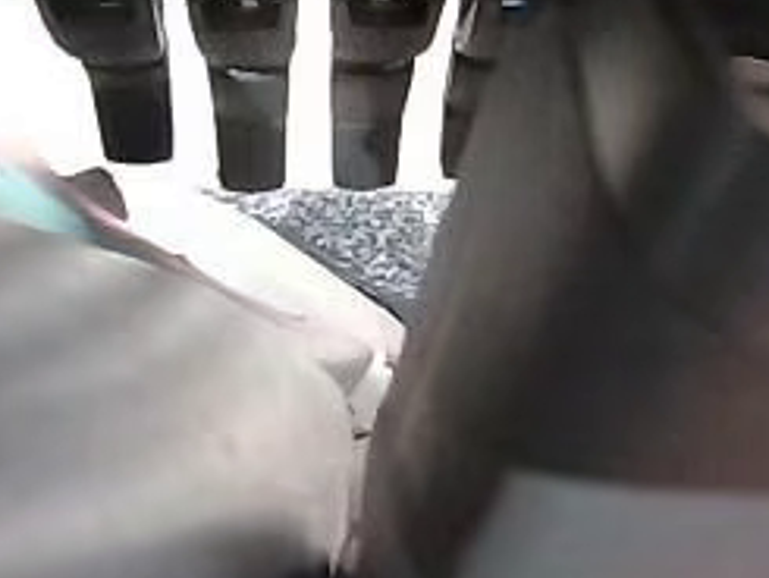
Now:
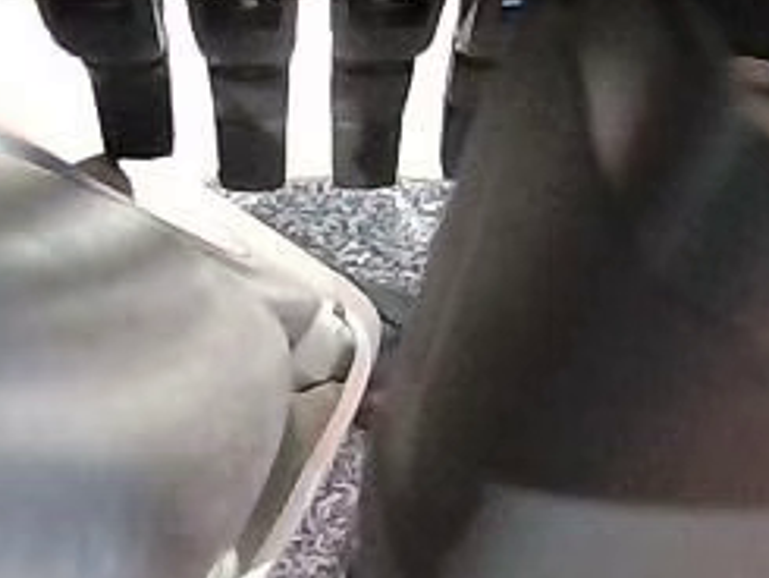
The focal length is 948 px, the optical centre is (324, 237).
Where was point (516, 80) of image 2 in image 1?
on the gripper
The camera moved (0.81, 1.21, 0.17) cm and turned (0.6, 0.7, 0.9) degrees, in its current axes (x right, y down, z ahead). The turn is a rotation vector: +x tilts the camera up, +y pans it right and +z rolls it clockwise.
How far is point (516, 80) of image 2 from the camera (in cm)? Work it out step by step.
Match in image 1: it moves with the camera, so can't triangulate
Depth by eye ≈ 7.0 cm
